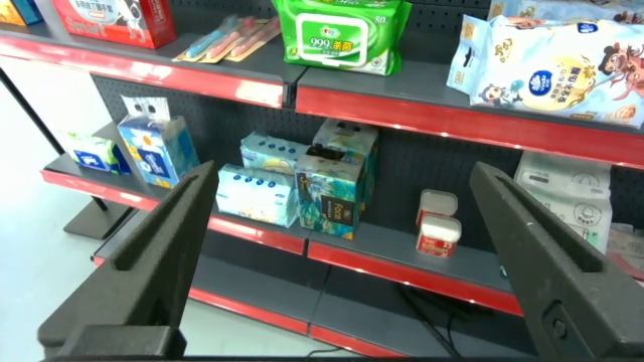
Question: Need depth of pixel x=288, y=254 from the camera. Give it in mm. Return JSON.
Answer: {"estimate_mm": 1122}

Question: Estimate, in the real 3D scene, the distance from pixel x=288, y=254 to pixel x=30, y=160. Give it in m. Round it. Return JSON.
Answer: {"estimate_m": 1.42}

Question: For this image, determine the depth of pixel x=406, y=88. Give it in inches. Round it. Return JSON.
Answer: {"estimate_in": 19}

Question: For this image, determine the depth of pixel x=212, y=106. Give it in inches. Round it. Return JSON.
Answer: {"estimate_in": 36}

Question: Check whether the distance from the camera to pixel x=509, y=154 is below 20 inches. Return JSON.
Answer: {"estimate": false}

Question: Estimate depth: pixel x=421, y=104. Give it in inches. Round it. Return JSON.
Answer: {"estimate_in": 18}

